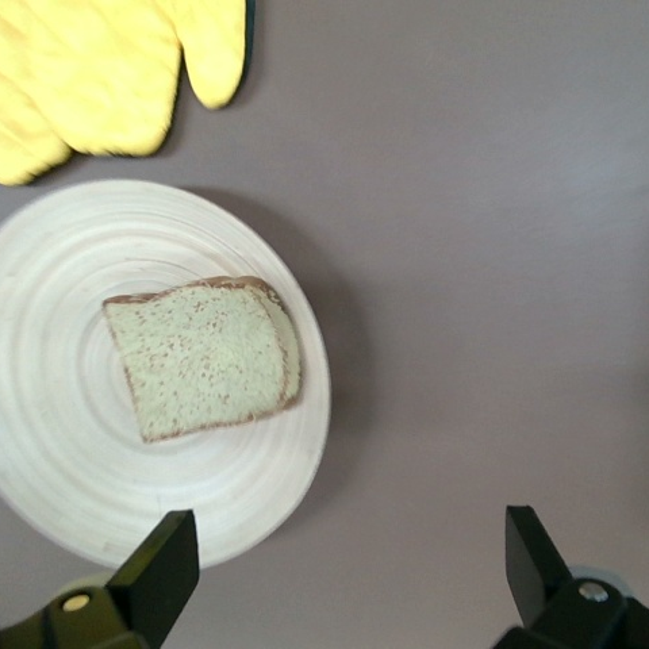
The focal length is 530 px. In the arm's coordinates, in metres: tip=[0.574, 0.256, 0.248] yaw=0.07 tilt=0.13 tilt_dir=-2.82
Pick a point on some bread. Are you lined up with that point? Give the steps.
Bread: at (210, 352)
Going straight down, the gripper lands at: (410, 355)
Offset right in the picture: about -0.146 m
Offset up in the picture: about 0.009 m
Picture right, in the arm's axes = (cos(yaw), sin(yaw)) = (cos(0.07), sin(0.07)) = (0.998, 0.070)
Picture up, in the arm's axes = (-sin(yaw), cos(yaw)) = (-0.070, 0.998)
Move = offset right * picture right + offset up * picture up = -0.146 * (0.998, 0.070) + 0.009 * (-0.070, 0.998) = (-0.146, -0.001) m
New position = tip + move = (0.574, 0.256) + (-0.146, -0.001) = (0.428, 0.255) m
Distance to move = sqrt((-0.146)^2 + (-0.001)^2) = 0.146 m
Lined up (within 0.02 m)? 0.146 >= 0.02, so no
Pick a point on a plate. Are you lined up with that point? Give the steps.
Plate: at (41, 395)
Going straight down, the gripper lands at: (410, 355)
Offset right in the picture: about -0.299 m
Offset up in the picture: about -0.031 m
Picture right, in the arm's axes = (cos(yaw), sin(yaw)) = (cos(0.07), sin(0.07)) = (0.998, 0.070)
Picture up, in the arm's axes = (-sin(yaw), cos(yaw)) = (-0.070, 0.998)
Move = offset right * picture right + offset up * picture up = -0.299 * (0.998, 0.070) + (-0.031) * (-0.070, 0.998) = (-0.296, -0.052) m
New position = tip + move = (0.574, 0.256) + (-0.296, -0.052) = (0.278, 0.204) m
Distance to move = sqrt((-0.296)^2 + (-0.052)^2) = 0.301 m
Lined up (within 0.02 m)? 0.301 >= 0.02, so no
